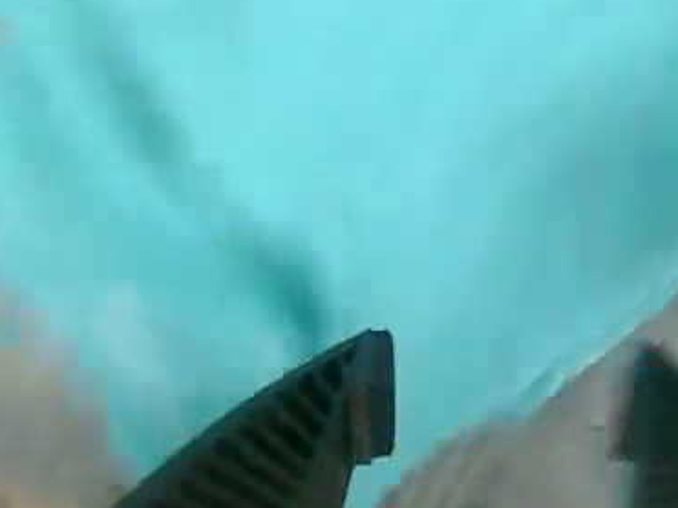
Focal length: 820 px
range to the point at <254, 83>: 7.1 in
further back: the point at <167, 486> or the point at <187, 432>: The point at <187, 432>
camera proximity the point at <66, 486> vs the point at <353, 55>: The point at <353, 55>
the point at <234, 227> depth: 7.6 in
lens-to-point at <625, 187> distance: 7.3 in
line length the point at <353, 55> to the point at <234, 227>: 1.9 in
